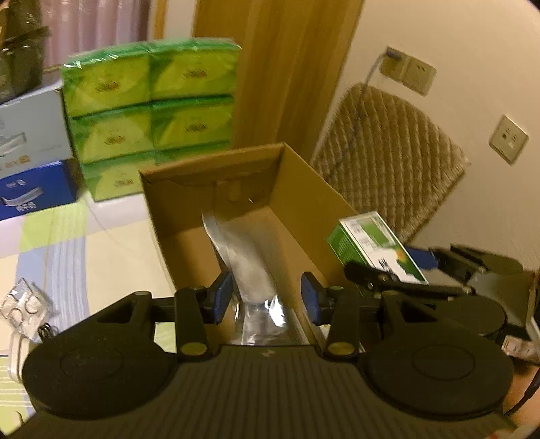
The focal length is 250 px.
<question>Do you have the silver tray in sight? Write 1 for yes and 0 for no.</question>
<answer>0</answer>
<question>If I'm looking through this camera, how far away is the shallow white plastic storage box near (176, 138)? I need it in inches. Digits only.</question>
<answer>Not visible.</answer>
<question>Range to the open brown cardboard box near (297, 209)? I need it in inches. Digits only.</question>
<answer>14.9</answer>
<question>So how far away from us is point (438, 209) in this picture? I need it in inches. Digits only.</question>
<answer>22.7</answer>
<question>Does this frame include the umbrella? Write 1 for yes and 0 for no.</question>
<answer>0</answer>
